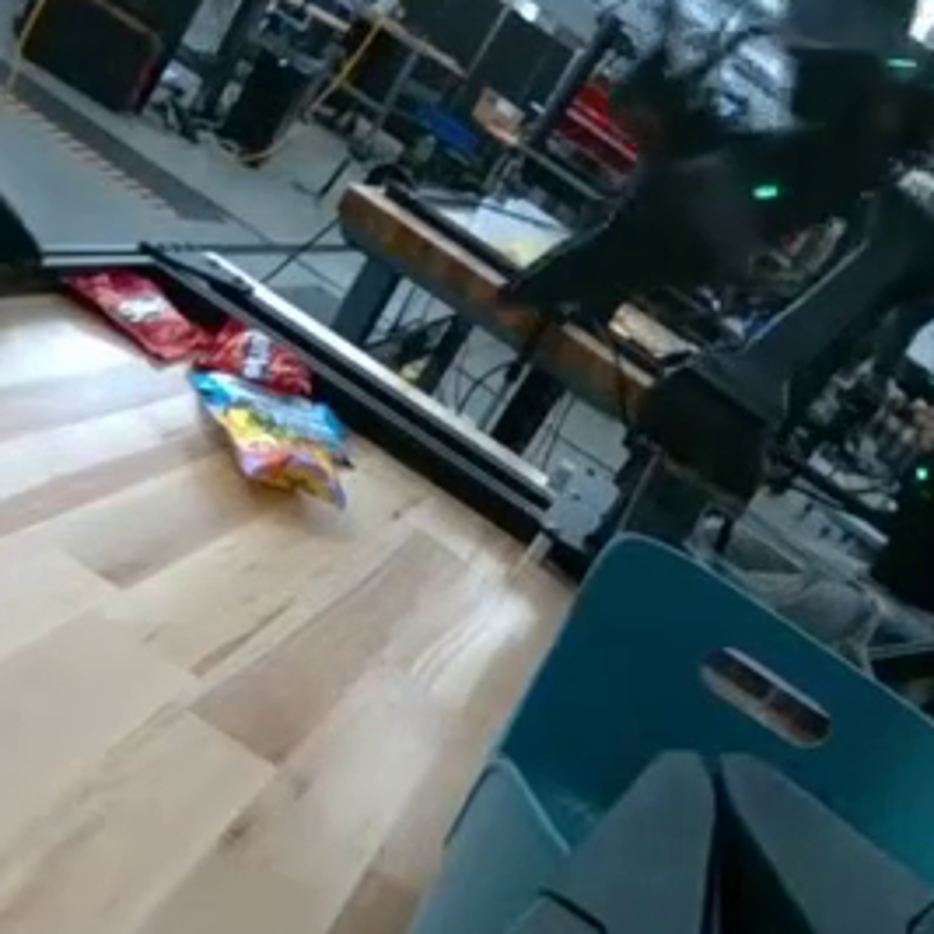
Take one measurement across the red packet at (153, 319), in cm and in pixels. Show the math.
True size ≈ 7.2 cm
Endpoints: (96, 273), (192, 351)
Size in pixels = √((192 − 96)² + (351 − 273)²) = 124 px
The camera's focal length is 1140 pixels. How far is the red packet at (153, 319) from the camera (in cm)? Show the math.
Depth = focal length × true size ÷ size in pixels = 1140 × 7.2 ÷ 124 = 66.2 cm
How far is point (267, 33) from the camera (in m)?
5.29
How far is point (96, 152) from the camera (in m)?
4.46
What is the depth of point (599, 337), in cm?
187.9
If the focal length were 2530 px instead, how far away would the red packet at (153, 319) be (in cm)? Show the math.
Depth = focal length × true size ÷ size in pixels = 2530 × 7.2 ÷ 124 = 146.9 cm
